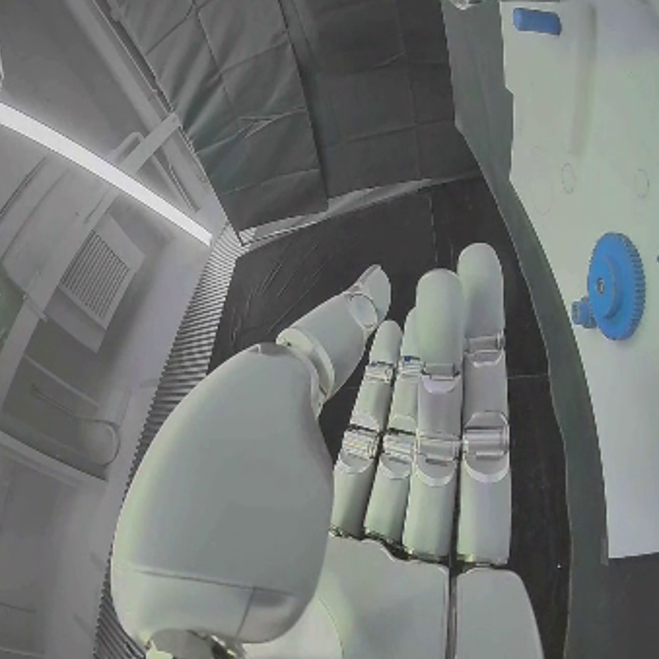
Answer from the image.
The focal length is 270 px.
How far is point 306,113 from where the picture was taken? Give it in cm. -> 101 centimeters or so.
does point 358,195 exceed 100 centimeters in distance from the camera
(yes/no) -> Yes
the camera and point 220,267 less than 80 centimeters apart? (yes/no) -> No
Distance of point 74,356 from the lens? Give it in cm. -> Roughly 111 centimeters.
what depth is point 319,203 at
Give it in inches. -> 52 inches or so.
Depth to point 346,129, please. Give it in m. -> Its depth is about 1.05 meters.
